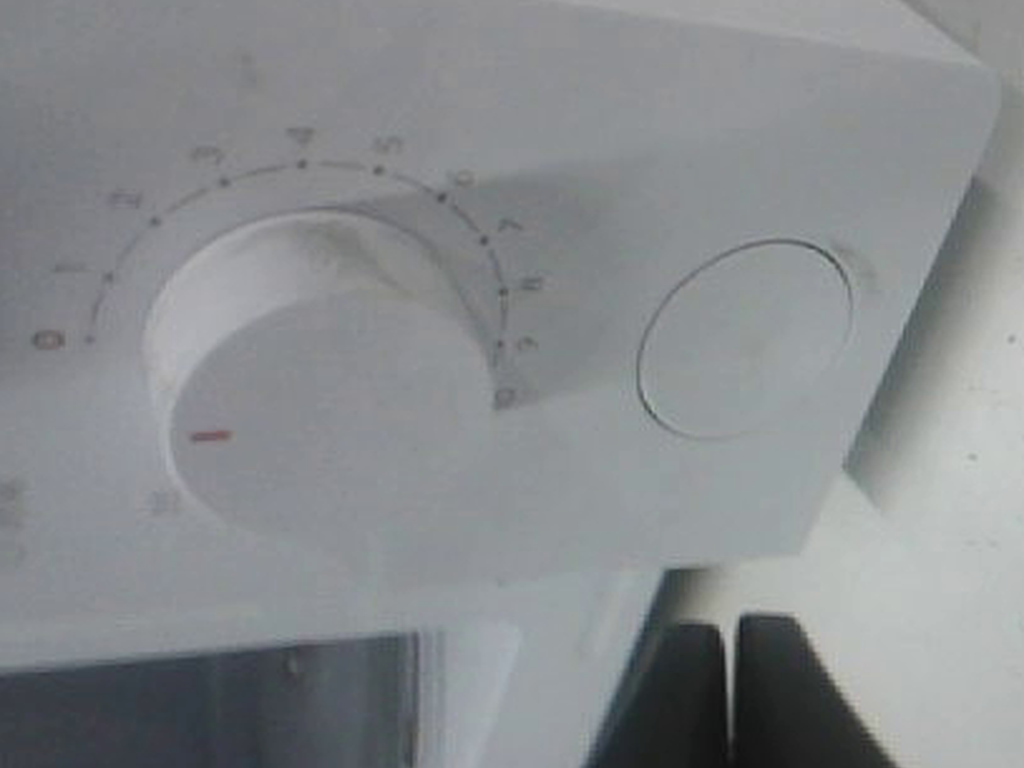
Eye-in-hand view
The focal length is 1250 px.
### Suppose the timer knob and the round button located at (740, 341) swapped spots. In the image, which side of the timer knob would the round button located at (740, 341) then be on: right or left? Format: JSON
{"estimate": "left"}

### If this photo were rotated a quarter turn clockwise, which part would the timer knob end up in, top or bottom? Format: JSON
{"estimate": "top"}

